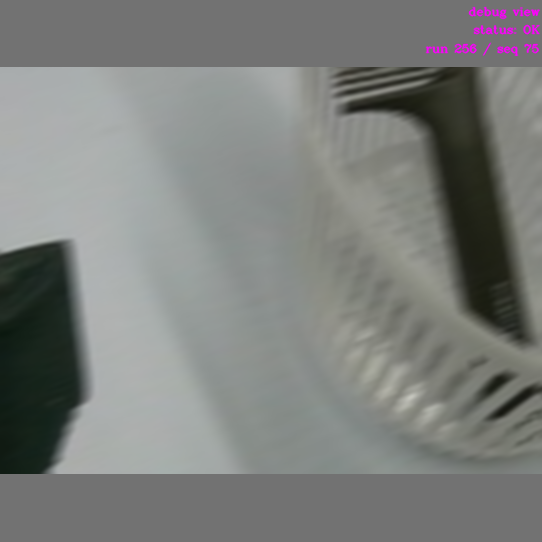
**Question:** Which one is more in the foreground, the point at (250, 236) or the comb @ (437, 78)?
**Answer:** comb @ (437, 78)

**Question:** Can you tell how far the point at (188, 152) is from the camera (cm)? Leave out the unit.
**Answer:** 28.2

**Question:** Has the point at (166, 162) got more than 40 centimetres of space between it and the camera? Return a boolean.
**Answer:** False

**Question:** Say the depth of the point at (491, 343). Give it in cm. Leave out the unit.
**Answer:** 14.4

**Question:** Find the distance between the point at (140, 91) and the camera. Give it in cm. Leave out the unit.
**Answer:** 29.6

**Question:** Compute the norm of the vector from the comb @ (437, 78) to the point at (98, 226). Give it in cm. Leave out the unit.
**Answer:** 13.8

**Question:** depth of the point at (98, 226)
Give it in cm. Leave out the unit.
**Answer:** 26.4

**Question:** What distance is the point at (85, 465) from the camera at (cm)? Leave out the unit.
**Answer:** 22.4

